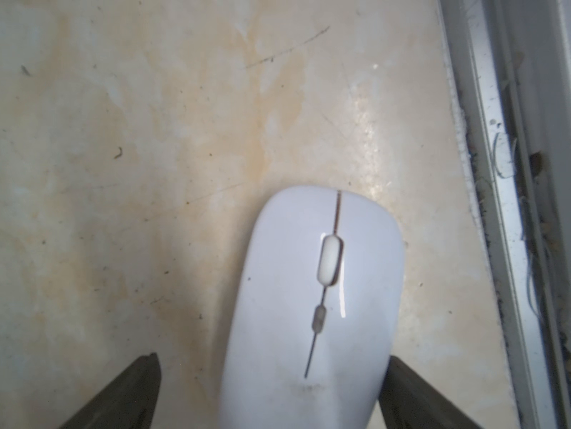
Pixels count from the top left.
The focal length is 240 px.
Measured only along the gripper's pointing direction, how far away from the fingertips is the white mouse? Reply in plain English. Moving straight along its axis, the tool tip reaches the level of the white mouse after 0.3 inches.
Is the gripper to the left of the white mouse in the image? Yes.
